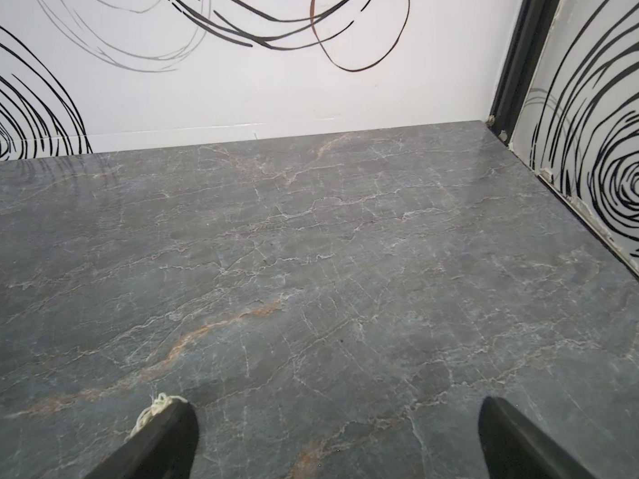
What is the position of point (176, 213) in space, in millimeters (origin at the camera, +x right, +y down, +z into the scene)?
(-147, -25, 326)

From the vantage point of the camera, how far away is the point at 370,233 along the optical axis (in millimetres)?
280

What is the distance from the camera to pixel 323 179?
0.35 m

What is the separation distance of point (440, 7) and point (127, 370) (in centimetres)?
47.7

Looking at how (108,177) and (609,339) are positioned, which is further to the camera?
(108,177)

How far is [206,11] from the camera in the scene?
1.248 ft

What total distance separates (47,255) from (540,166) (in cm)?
57.3

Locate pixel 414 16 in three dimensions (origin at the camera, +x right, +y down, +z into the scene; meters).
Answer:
(0.121, -0.263, 0.379)

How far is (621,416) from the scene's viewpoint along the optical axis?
159mm

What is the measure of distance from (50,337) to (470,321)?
30.3 centimetres

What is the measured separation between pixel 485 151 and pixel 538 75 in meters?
0.14

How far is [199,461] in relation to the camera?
0.17 metres

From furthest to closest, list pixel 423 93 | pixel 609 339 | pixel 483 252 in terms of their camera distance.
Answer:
pixel 423 93, pixel 483 252, pixel 609 339

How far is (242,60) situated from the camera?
1.351ft

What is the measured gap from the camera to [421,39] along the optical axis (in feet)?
1.29

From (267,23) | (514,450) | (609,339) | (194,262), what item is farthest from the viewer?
(267,23)

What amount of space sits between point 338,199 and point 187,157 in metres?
0.22

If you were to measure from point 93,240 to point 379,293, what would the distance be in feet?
0.91

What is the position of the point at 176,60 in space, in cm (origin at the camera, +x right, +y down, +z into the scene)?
(-18.6, -21.9, 41.2)

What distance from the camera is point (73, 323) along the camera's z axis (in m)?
0.24

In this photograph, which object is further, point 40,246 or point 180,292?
point 40,246

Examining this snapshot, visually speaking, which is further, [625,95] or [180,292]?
[625,95]

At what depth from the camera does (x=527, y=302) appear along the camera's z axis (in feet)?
0.70
